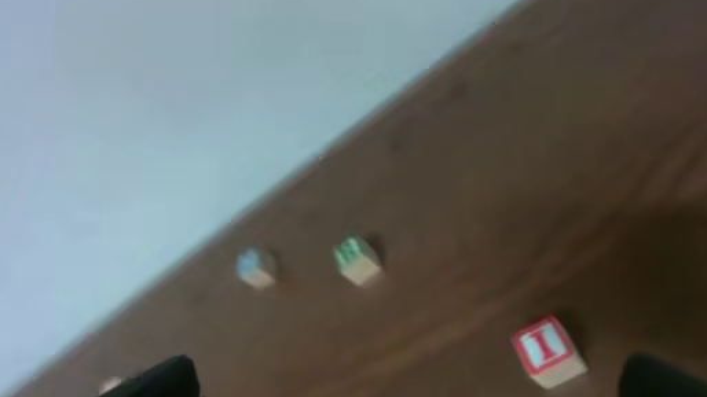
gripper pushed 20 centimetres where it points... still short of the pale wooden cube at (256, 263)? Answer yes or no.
yes
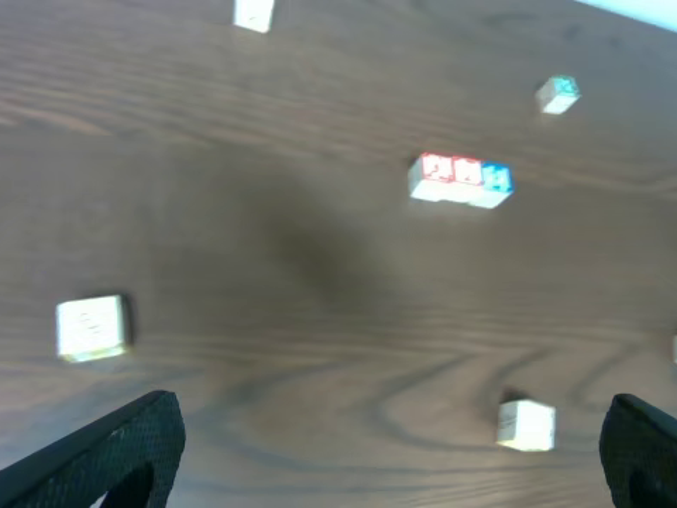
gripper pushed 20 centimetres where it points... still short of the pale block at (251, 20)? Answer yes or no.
yes
